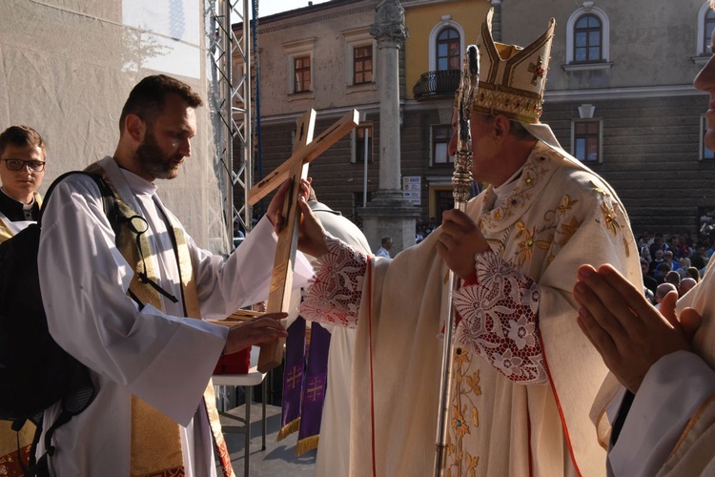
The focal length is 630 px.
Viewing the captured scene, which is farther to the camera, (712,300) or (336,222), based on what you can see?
(336,222)

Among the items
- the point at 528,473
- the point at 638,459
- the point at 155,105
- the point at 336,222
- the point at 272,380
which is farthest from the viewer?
the point at 272,380

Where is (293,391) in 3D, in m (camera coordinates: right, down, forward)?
(-0.45, 1.07, 4.38)

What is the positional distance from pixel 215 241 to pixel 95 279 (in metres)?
3.43

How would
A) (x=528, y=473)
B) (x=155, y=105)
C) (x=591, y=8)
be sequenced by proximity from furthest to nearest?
(x=591, y=8)
(x=155, y=105)
(x=528, y=473)

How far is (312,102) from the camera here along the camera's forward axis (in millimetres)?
25062

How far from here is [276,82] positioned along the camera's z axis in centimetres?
2556

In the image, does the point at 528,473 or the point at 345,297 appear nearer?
the point at 528,473

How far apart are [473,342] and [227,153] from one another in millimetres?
4257

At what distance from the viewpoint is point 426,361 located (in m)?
2.30

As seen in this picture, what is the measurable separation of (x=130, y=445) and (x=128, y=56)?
3193 millimetres

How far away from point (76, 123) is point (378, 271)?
2714mm

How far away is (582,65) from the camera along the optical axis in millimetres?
21188

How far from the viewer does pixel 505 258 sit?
2.15 metres

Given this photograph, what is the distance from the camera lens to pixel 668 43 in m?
20.6

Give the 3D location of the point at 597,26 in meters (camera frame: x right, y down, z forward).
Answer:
(8.20, -7.26, 21.41)

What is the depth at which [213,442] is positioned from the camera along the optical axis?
2350mm

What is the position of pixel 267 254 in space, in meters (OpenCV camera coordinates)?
(-0.37, 0.07, 2.60)

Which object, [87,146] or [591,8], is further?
[591,8]

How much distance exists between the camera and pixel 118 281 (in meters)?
1.90

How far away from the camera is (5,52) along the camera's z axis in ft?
12.3

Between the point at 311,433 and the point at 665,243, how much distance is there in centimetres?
1425

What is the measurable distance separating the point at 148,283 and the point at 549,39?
1.76 metres
